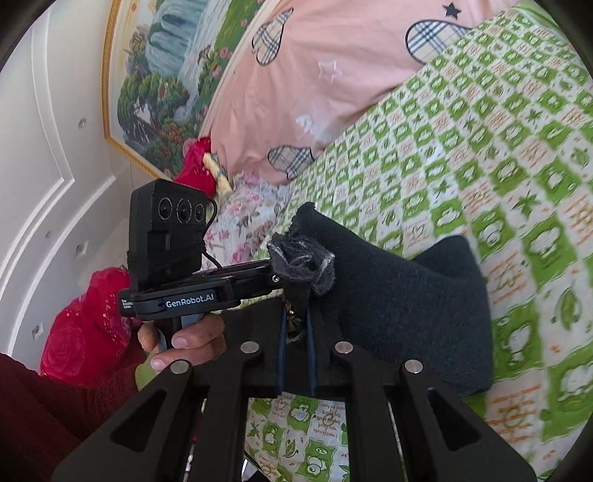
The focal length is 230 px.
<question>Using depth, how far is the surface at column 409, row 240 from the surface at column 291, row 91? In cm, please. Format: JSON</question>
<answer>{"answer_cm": 48.9}</answer>
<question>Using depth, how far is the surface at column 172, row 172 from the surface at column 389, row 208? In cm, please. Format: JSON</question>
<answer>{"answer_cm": 153.4}</answer>
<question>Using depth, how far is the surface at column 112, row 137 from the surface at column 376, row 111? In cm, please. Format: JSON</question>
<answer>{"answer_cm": 199.2}</answer>
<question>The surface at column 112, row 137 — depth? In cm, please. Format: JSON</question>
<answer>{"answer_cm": 128.9}</answer>
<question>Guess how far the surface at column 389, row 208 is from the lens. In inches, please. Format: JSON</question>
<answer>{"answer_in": 11.4}</answer>
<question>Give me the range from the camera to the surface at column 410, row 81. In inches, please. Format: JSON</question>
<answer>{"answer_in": 13.4}</answer>
